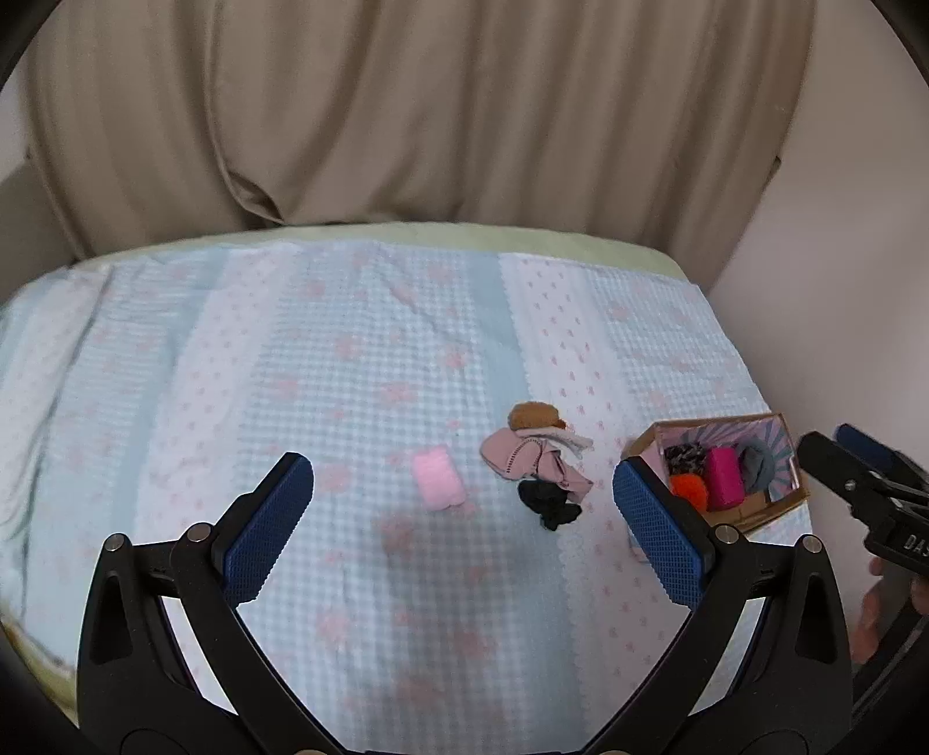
Prompt: Suppose the planner flips the frame vertically. Which side, left or right, holds the grey cloth at (755, 462)?
Response: right

Prompt: Compared with the spot now at the image centre, does the orange pompom slip out of the picture later or earlier when the camera turns left?
Response: earlier

